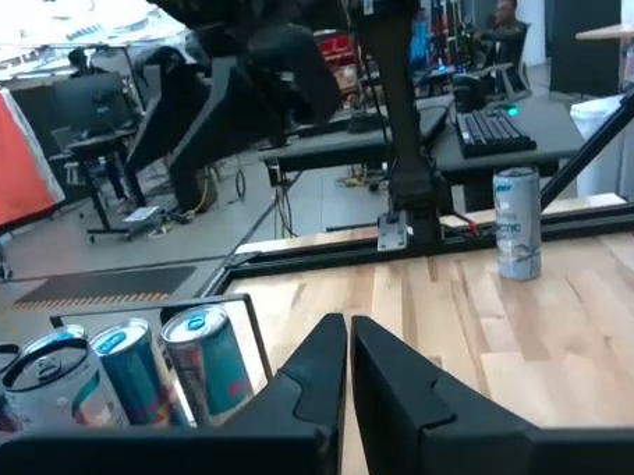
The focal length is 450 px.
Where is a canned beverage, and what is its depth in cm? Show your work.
Location: (198, 332)
Edge pixels: (178, 377), (239, 353)
Span in pixels = √((239 - 178)² + (377 - 353)²) = 66 px
Physical span ≈ 4.8 cm
Depth = focal length × physical span / span in pixels = 450 × 4.8 / 66 = 32.7 cm
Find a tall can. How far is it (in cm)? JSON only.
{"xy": [124, 343], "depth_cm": 34.5}
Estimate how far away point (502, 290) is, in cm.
62.8
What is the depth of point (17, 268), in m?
4.162
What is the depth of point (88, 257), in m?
4.071
